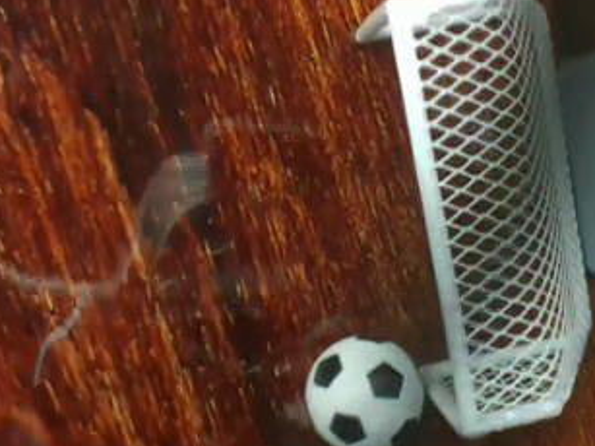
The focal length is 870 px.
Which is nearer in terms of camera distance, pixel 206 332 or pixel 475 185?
pixel 475 185

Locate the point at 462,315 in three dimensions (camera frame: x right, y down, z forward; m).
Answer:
(0.041, 0.023, 0.216)

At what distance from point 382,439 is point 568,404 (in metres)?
0.08

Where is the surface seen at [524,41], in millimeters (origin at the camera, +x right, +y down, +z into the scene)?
(63, -50, 240)

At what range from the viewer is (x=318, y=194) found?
273mm

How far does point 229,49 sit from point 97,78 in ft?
0.13

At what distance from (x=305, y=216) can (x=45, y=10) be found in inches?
3.77

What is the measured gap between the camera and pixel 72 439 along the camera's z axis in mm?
274

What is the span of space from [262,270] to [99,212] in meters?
0.05

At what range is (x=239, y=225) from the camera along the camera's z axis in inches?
10.72

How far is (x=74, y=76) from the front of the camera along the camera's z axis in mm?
264

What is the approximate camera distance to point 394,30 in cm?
20.6

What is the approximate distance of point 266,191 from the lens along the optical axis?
0.893 feet

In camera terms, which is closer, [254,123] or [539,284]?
[539,284]

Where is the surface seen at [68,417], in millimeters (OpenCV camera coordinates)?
(-70, 60, 274)

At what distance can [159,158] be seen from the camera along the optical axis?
0.27m

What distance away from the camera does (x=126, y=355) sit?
27.3cm

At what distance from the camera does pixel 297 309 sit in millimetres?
276

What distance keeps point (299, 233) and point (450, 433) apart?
0.273ft

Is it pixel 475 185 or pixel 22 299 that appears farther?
pixel 22 299

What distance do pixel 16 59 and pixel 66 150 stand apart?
0.095 ft
